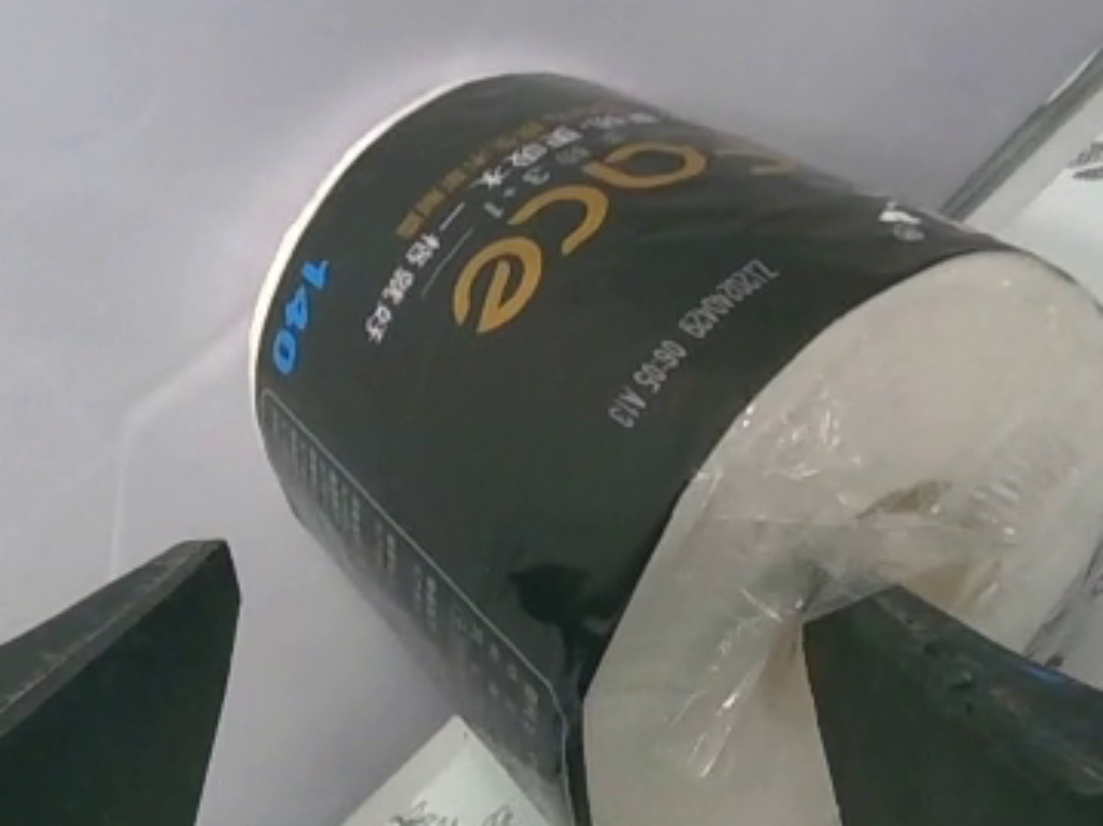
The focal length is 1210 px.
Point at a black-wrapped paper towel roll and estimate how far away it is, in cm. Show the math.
Pixel: (622, 391)
Opposite edges: (446, 669), (877, 197)
Span in the image = √((877 − 446)² + (669 − 197)²) = 639 px
True span ≈ 7.7 cm
Depth = focal length × true span / span in the image = 1210 × 7.7 / 639 = 14.6 cm
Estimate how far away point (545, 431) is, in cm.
13.9
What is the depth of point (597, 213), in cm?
15.4
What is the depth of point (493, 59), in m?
0.200
